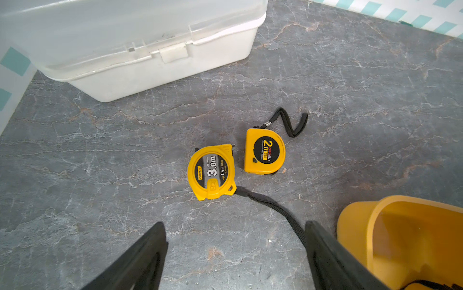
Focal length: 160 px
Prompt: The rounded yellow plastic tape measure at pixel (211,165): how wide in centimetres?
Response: 5.7cm

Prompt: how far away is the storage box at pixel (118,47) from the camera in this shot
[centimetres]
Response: 16.6cm

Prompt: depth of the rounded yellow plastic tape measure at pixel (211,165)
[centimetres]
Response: 19.7cm

